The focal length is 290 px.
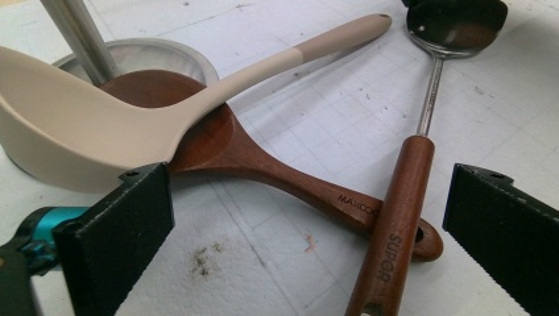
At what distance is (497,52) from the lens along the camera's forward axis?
258mm

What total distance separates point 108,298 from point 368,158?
0.522ft

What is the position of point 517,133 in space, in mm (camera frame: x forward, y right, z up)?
(203, 170, 18)

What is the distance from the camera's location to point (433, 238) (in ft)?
0.474

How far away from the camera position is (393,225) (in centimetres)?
13.6

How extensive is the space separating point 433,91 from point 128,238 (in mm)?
232

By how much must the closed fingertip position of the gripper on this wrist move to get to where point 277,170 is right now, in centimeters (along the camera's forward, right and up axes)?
(4.3, -1.1, 0.1)

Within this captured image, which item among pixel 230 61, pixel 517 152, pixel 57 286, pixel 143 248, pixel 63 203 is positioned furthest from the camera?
pixel 230 61

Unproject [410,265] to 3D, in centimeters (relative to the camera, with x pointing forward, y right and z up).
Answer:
(14.9, 6.9, -5.6)

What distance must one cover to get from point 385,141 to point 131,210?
166mm

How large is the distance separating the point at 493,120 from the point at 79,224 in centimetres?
25.3

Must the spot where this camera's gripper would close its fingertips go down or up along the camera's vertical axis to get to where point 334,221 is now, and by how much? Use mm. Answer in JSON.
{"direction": "down", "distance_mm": 29}

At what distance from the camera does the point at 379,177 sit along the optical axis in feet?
0.589

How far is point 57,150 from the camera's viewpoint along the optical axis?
9.7 cm

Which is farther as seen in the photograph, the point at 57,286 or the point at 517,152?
the point at 517,152

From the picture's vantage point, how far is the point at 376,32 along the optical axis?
0.250m

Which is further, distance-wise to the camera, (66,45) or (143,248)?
(66,45)

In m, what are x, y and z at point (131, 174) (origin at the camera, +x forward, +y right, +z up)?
(0.085, -0.044, -0.005)

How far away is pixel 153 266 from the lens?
146 mm

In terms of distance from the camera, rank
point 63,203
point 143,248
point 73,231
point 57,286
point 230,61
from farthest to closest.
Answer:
1. point 230,61
2. point 63,203
3. point 57,286
4. point 143,248
5. point 73,231

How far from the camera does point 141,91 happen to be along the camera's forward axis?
0.179 m

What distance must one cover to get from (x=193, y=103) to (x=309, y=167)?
0.081 meters

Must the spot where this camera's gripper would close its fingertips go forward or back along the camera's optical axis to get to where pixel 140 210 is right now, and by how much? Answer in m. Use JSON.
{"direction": "back", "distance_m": 0.034}

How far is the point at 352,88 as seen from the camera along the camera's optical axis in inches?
8.86

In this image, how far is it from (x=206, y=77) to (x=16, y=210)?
0.146m

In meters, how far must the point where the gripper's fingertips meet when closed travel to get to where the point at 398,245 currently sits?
0.057
